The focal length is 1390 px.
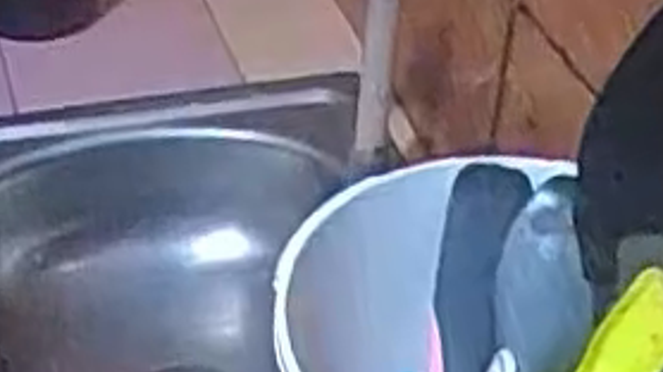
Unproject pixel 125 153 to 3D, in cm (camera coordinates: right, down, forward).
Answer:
(-18.0, -2.8, 120.8)

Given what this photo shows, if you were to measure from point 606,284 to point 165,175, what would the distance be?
0.591 metres

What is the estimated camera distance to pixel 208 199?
1220 millimetres

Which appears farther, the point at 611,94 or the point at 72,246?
the point at 72,246

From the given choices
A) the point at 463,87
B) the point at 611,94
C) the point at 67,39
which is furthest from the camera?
the point at 67,39

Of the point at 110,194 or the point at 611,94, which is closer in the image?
the point at 611,94

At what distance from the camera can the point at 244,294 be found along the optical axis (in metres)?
1.210

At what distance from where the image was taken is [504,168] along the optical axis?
0.736 meters

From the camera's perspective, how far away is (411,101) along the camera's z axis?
119.9 centimetres

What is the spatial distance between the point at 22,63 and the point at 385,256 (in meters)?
0.716

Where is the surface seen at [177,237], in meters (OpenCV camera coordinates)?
(-0.133, 0.044, 1.195)

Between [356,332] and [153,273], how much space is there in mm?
459

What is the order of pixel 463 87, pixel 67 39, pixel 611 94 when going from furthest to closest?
pixel 67 39 > pixel 463 87 > pixel 611 94

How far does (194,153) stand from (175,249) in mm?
96

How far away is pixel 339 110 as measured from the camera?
4.186ft

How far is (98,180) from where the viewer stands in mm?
1194

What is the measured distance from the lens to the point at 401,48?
1160 millimetres

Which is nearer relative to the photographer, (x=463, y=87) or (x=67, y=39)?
(x=463, y=87)

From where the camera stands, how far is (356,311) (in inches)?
30.00

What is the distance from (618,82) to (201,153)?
550mm

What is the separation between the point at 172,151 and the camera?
1.228 metres

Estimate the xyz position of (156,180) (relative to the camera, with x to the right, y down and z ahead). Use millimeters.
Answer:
(-153, -5, 1210)

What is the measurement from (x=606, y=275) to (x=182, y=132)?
1.988 ft
